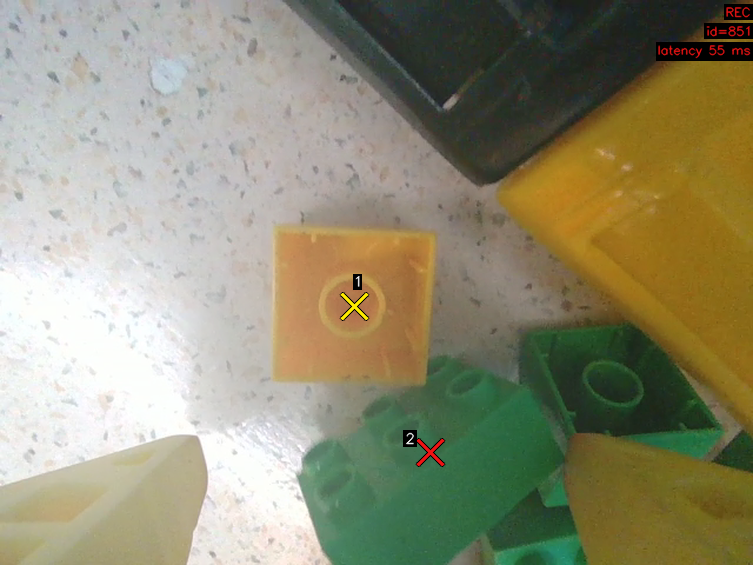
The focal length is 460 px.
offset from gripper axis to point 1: Left by 6 mm; up by 26 mm.
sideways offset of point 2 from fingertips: Right by 8 mm.
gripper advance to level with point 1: 16 mm.
